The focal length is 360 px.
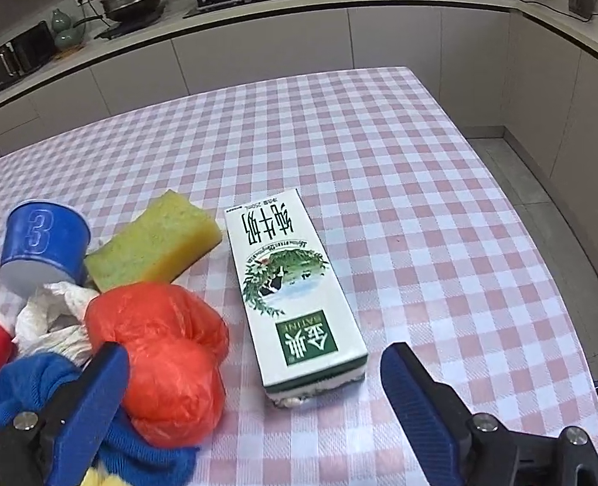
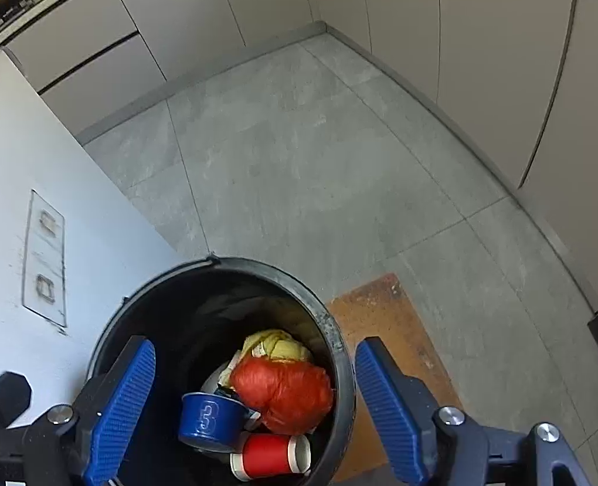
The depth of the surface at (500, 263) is 96 centimeters.
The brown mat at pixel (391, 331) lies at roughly 50 centimeters from the camera.
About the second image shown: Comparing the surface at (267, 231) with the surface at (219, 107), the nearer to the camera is the surface at (267, 231).
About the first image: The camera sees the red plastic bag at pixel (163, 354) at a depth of 17 centimeters.
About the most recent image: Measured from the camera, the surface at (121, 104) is 161 centimeters away.
